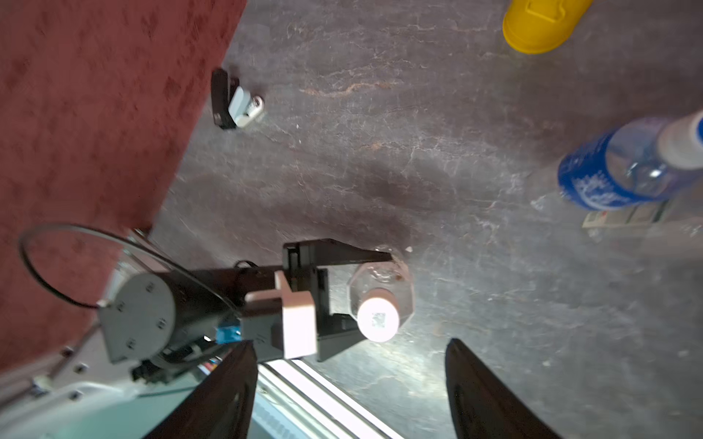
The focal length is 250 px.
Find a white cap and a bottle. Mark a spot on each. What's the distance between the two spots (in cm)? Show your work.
White cap: pixel (379, 313), depth: about 17.3 cm
Bottle: pixel (613, 180), depth: about 19.3 cm
Offset across the image: about 20.7 cm
Depth offset = 19.3 - 17.3 = 2.0 cm
Distance = sqrt(offset across the image^2 + depth offset^2) = sqrt(20.7^2 + 2.0^2) = 20.8 cm
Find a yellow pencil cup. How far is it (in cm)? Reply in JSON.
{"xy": [540, 23], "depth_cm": 31.5}
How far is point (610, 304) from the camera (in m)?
0.311
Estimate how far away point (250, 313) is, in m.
0.153
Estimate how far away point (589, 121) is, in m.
0.334
